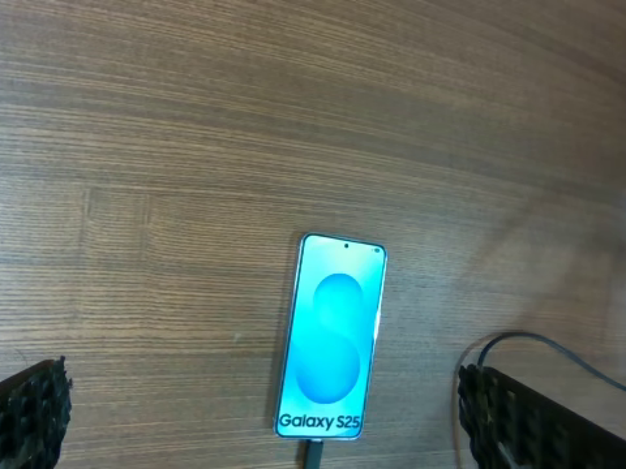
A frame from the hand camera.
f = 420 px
L/R of the phone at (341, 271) w.r.t. gripper	Right.
